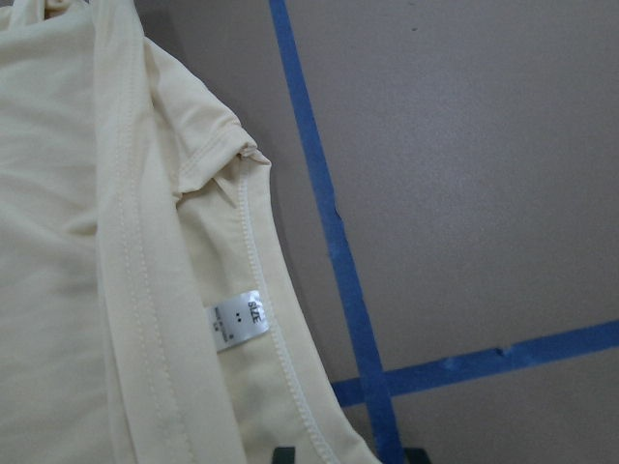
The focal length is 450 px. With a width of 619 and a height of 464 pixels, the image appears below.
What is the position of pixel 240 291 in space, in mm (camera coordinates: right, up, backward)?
(-32, -28, -204)

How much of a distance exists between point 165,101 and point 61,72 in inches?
3.26

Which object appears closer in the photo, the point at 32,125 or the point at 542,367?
the point at 542,367

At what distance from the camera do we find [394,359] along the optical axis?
183 mm

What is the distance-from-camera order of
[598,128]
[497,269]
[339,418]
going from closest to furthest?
1. [339,418]
2. [497,269]
3. [598,128]

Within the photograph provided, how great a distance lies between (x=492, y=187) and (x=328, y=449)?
0.14m

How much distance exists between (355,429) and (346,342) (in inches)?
1.33

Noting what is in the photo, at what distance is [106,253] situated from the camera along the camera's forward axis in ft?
0.67

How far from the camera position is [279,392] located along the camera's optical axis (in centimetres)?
17.5

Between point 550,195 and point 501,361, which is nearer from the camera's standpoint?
point 501,361

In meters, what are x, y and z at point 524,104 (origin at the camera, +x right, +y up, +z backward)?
(0.110, 0.064, -0.229)

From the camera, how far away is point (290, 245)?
0.21 m

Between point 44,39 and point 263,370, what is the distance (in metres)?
0.26

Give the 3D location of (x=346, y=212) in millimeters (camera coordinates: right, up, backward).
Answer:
(17, 9, -216)

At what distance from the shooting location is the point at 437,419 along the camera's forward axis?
0.557 feet

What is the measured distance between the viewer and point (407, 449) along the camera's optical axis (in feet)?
0.55

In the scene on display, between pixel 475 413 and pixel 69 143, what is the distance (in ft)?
0.82

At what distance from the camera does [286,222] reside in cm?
21.8

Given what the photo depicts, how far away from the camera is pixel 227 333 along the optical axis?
194 millimetres

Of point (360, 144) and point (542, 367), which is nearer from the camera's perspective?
point (542, 367)

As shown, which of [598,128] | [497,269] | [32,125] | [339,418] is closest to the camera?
[339,418]

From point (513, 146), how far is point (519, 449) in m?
0.14

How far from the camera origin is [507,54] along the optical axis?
24.4cm
